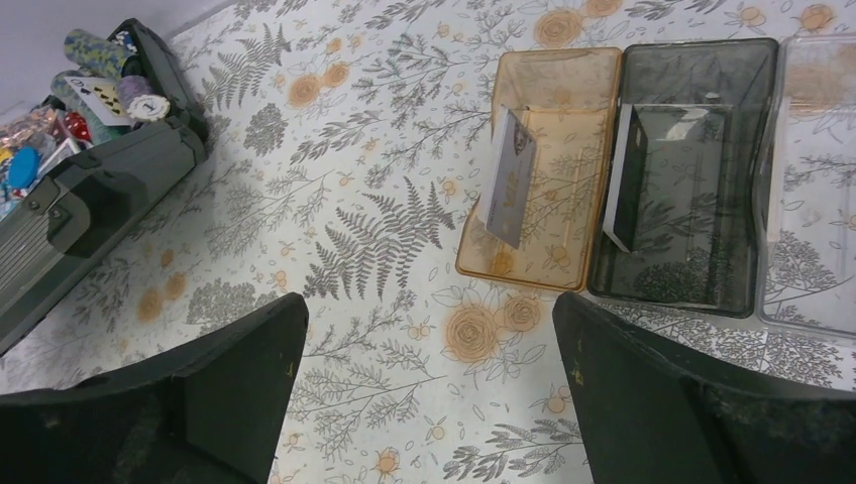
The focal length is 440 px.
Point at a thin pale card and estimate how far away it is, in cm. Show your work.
Pixel: (504, 211)
Endpoints: (497, 237), (517, 119)
Apparent size = √((517 − 497)² + (237 − 119)²) = 120 px
True size ≈ 8.8 cm
Distance = focal length × true size / apparent size = 440 × 8.8 / 120 = 32.3 cm
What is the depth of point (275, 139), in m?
0.460
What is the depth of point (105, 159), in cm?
31.3
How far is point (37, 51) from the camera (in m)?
0.596
